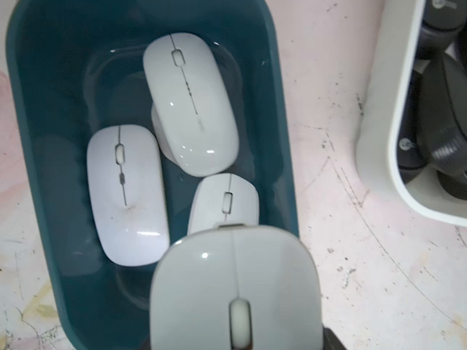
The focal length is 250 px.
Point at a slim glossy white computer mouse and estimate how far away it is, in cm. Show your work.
Position in the image: (226, 199)
Edge pixels: (191, 205), (258, 196)
Apparent size = √((258 - 191)² + (205 - 196)²) = 68 px
Real size ≈ 5.6 cm
Distance = focal length × real size / apparent size = 250 × 5.6 / 68 = 20.6 cm
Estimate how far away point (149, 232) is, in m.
0.202
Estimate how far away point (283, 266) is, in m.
0.075
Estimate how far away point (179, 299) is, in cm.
7.2
